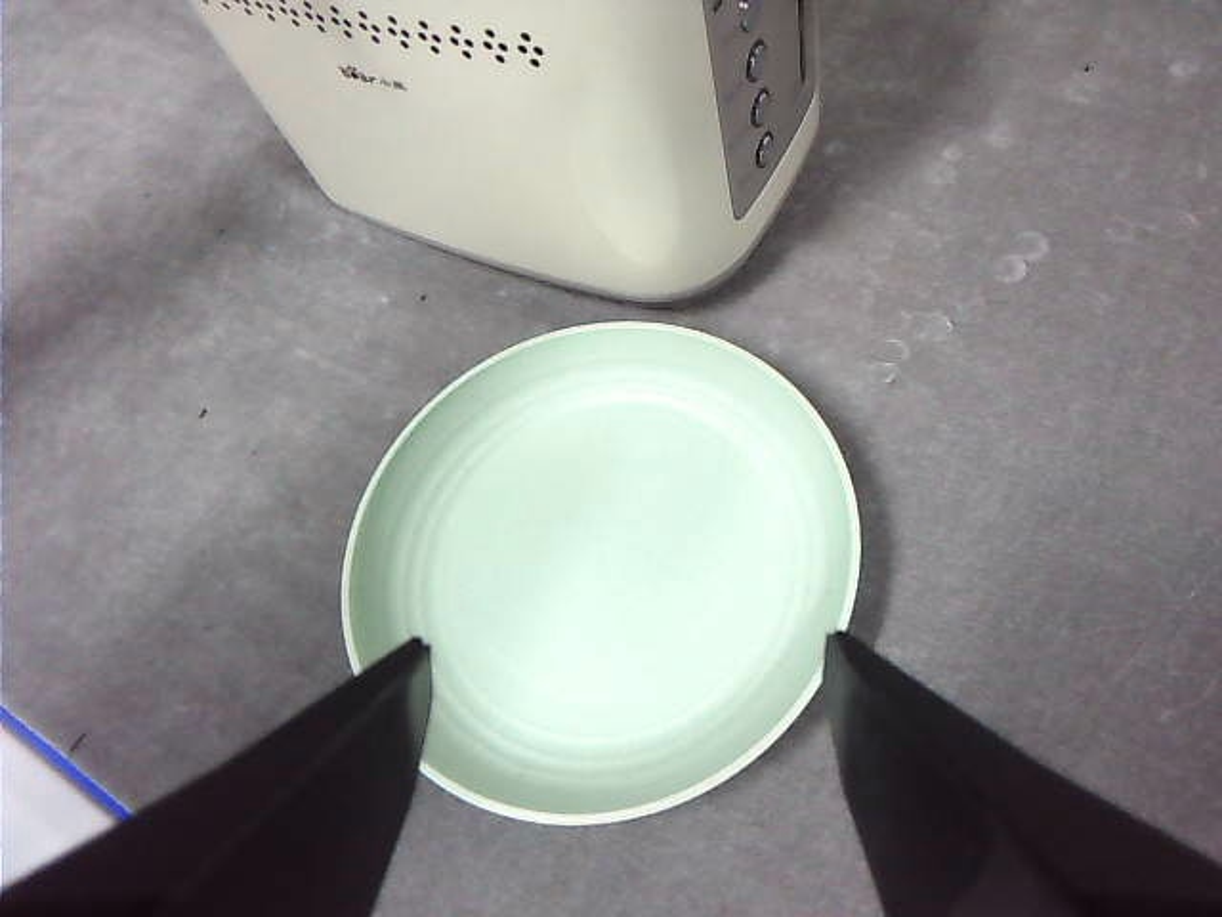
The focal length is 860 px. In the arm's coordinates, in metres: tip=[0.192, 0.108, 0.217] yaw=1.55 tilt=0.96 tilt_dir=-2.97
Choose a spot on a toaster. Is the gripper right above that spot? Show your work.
Toaster: at (604, 148)
Where the gripper would land: (775, 857)
Error right in the picture ≈ -0.031 m
Error up in the picture ≈ 0.216 m
Picture right, in the arm's axes = (cos(yaw), sin(yaw)) = (cos(1.55), sin(1.55)) = (0.021, 1.000)
Picture up, in the arm's axes = (-sin(yaw), cos(yaw)) = (-1.000, 0.021)
Move = error right * picture right + error up * picture up = -0.031 * (0.021, 1.000) + 0.216 * (-1.000, 0.021) = (-0.217, -0.026) m
Goal = tip + move = (0.192, 0.108) + (-0.217, -0.026) = (-0.025, 0.082) m
Length of the move = sqrt((-0.217)^2 + (-0.026)^2) = 0.219 m
Lined up (within 0.02 m)? 0.219 >= 0.02, so no
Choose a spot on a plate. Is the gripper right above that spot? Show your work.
Plate: at (608, 526)
Where the gripper would land: (775, 857)
Error right in the picture ≈ -0.058 m
Error up in the picture ≈ 0.125 m
Picture right, in the arm's axes = (cos(yaw), sin(yaw)) = (cos(1.55), sin(1.55)) = (0.021, 1.000)
Picture up, in the arm's axes = (-sin(yaw), cos(yaw)) = (-1.000, 0.021)
Move = error right * picture right + error up * picture up = -0.058 * (0.021, 1.000) + 0.125 * (-1.000, 0.021) = (-0.126, -0.055) m
Goal = tip + move = (0.192, 0.108) + (-0.126, -0.055) = (0.066, 0.053) m
Length of the move = sqrt((-0.126)^2 + (-0.055)^2) = 0.137 m
Lined up (within 0.02 m)? 0.137 >= 0.02, so no
